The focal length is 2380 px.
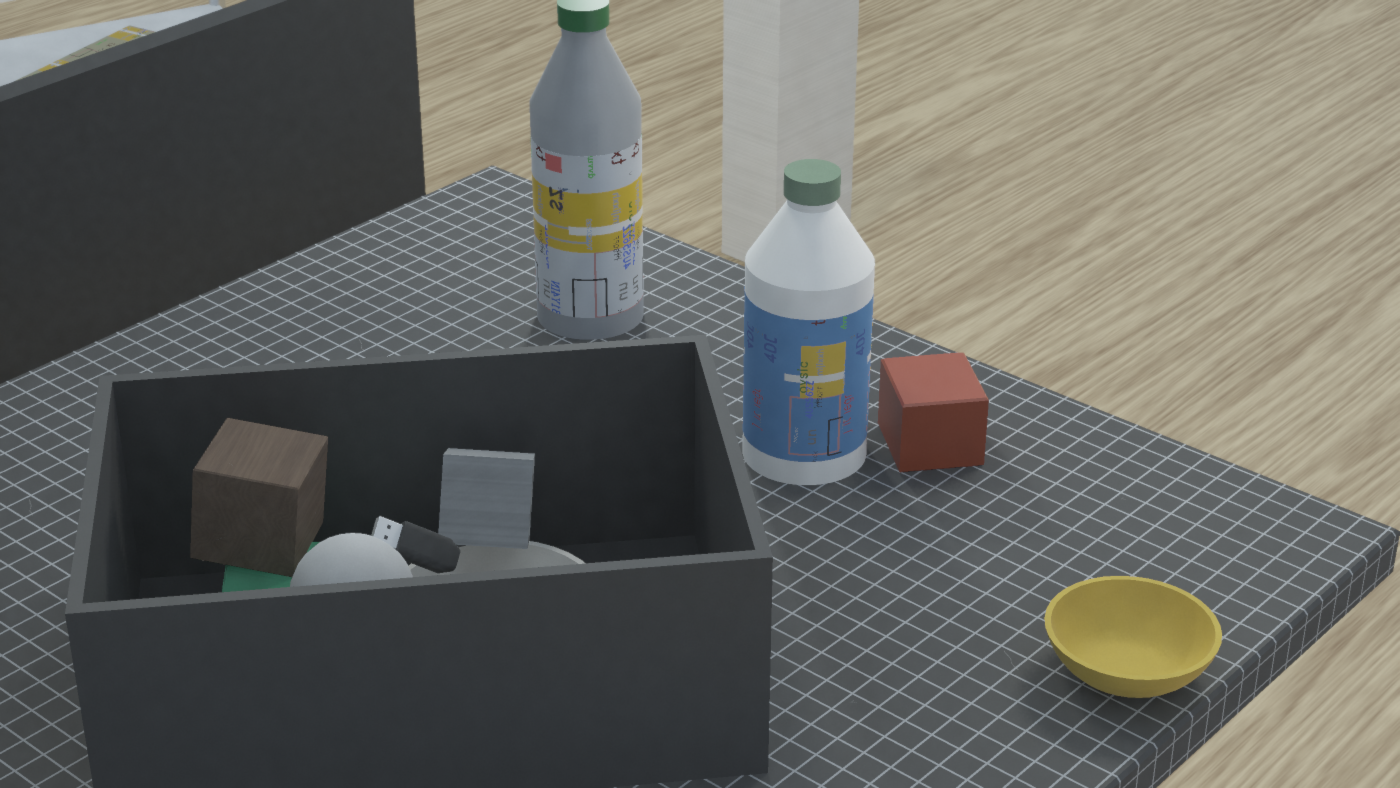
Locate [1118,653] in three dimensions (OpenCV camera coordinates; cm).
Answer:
(20.5, 12.7, 116.4)

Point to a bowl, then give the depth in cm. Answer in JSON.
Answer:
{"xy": [1132, 635], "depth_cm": 117.5}

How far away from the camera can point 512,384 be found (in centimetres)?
119.1

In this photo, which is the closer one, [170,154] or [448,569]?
[448,569]

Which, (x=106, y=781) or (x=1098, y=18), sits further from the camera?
(x=1098, y=18)

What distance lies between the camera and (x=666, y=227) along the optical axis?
3.170m

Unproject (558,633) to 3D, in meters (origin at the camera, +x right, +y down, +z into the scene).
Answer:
(-0.062, 0.104, 1.034)

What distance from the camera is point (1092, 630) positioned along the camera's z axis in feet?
3.852

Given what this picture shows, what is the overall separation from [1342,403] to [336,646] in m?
1.981

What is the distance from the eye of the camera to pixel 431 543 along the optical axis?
3.597ft

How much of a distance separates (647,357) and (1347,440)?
5.568 ft

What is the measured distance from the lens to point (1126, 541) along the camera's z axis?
1.255 metres

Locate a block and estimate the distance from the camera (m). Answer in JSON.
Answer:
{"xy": [932, 412], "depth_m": 1.294}

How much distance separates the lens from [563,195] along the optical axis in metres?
1.394

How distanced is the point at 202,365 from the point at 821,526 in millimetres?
399

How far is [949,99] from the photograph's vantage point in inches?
139.30

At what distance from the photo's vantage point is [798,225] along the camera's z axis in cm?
124.2

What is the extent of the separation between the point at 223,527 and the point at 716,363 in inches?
15.42

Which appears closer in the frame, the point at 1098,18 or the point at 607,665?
the point at 607,665
